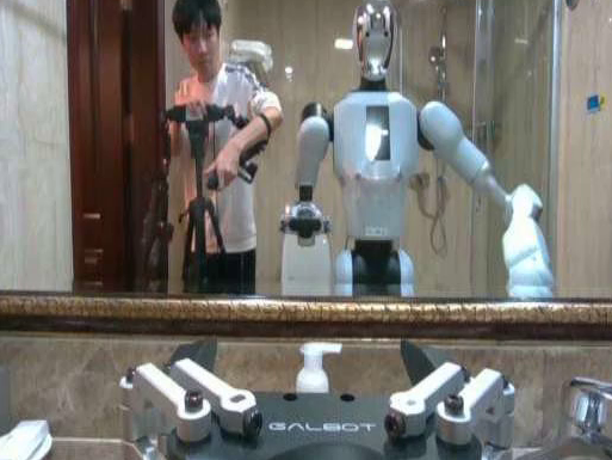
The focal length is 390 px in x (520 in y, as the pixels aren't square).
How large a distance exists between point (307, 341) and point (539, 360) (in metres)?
0.345

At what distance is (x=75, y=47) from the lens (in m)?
1.139

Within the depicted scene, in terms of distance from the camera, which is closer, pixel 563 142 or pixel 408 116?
pixel 408 116

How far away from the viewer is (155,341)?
1.906 ft

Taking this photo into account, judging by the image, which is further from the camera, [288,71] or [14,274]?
[288,71]

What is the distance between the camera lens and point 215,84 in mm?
1554

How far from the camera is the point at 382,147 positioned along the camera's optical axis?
1168mm

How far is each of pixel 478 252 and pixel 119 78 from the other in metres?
2.253

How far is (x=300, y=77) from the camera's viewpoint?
8.412 feet

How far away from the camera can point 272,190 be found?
99.07 inches

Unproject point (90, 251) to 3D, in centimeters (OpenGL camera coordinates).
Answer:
(-102.8, -7.6, -178.0)

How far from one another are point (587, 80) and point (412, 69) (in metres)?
0.932

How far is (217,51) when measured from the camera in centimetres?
152.5

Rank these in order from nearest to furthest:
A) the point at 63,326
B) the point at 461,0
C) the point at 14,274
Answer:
the point at 63,326, the point at 14,274, the point at 461,0

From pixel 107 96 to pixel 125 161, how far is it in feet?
0.815

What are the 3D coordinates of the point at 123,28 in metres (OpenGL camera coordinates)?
(-0.879, 0.726, -1.791)

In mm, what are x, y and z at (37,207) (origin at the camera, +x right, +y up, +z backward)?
(-720, 46, -993)

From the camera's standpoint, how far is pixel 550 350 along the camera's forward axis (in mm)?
585

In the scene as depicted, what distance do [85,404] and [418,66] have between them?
7.702 feet

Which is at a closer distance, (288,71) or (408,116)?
(408,116)

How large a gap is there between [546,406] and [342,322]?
316 mm

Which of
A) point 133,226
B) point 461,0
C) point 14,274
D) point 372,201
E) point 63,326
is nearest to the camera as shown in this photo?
point 63,326

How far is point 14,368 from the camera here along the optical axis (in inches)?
22.81
